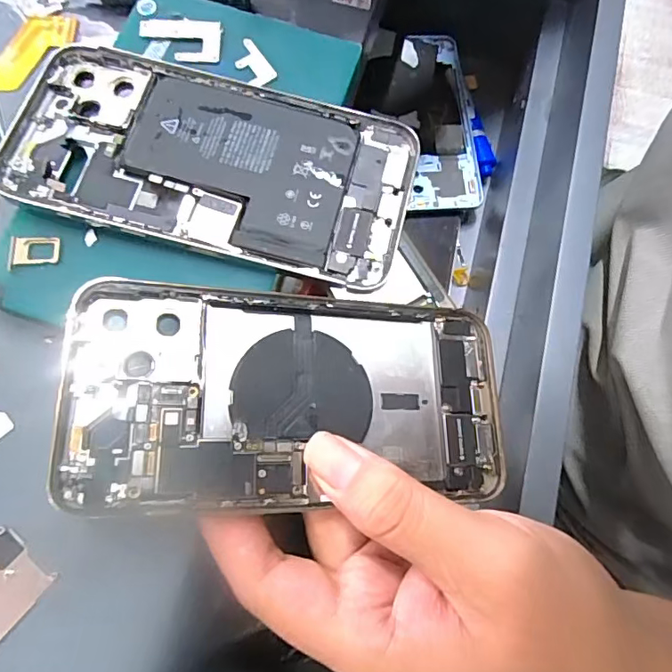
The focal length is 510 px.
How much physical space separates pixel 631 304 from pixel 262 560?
0.244m

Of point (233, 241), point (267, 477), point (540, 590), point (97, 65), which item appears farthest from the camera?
point (97, 65)

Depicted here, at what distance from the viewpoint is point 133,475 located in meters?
0.162

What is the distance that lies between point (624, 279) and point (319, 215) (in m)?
0.200

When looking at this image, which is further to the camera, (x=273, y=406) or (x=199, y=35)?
(x=199, y=35)

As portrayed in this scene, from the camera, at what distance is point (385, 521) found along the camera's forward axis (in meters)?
0.160

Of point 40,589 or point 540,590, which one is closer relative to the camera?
point 540,590

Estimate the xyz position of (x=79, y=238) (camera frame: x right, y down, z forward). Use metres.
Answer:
(-0.102, -0.039, 0.202)

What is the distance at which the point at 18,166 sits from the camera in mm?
204

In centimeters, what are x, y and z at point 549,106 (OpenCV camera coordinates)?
(15.2, -16.4, 35.7)

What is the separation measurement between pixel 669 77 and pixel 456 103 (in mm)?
1047

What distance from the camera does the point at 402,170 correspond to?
0.698 feet

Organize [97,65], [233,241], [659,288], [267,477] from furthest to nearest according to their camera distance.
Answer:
[659,288] > [97,65] > [233,241] > [267,477]

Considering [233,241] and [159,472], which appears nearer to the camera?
[159,472]

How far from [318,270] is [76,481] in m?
0.109

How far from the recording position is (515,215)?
34.1 cm

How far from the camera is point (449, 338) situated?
0.698ft

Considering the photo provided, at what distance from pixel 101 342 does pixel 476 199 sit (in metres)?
0.316

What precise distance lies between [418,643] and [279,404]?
0.087 meters

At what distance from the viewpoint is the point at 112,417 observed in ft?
0.552

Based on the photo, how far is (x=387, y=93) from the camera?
0.412 metres

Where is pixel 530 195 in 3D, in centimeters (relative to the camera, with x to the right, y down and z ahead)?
(13.1, -9.5, 33.9)

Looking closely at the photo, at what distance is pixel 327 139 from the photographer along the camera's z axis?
21.2 cm
